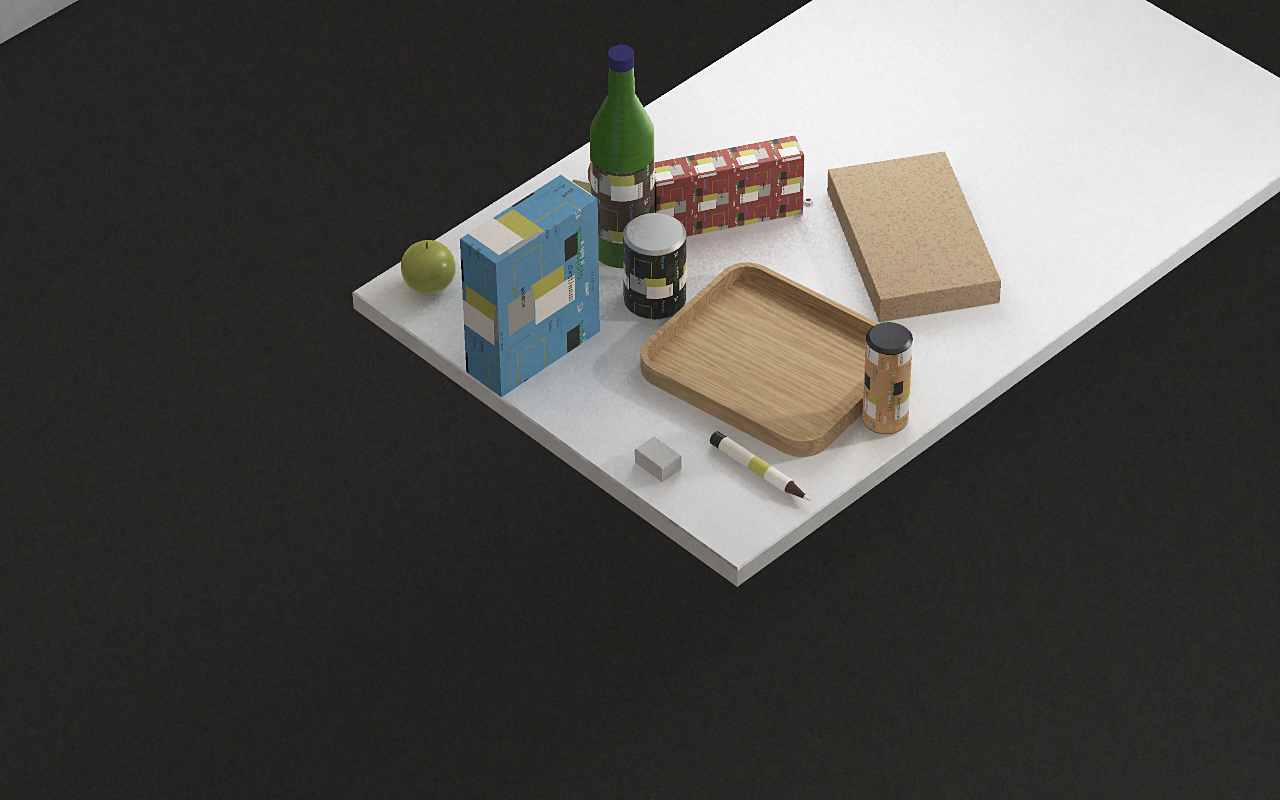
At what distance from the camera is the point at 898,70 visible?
5.134 metres

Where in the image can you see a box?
[732,185]

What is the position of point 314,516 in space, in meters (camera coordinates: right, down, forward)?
(-0.439, 0.157, 5.481)

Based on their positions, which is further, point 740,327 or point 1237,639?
point 1237,639

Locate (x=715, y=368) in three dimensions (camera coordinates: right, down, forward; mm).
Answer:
(88, -37, 4738)

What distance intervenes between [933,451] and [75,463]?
1175 millimetres

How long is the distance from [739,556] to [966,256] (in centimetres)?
53.6

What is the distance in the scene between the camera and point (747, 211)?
4909 millimetres

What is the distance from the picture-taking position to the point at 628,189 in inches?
188.30

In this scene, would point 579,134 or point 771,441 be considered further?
point 579,134

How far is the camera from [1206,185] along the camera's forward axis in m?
4.971

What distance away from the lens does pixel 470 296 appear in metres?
4.643

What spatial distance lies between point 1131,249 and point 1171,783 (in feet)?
2.342

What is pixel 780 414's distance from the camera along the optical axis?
15.361 ft

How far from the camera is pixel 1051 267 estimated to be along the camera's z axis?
4.865 metres

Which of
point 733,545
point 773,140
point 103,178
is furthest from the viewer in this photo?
point 103,178

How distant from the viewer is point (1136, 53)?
5155 millimetres

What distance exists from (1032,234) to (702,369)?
467mm
